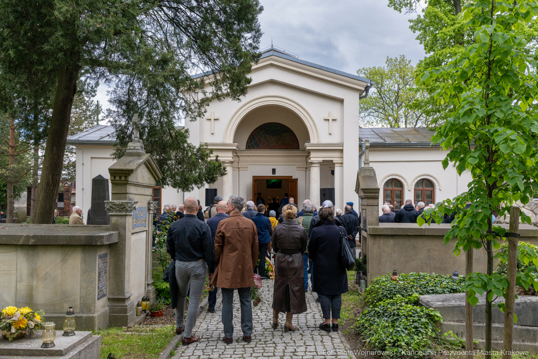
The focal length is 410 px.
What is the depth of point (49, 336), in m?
3.48
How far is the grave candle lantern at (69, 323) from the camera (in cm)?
384.4
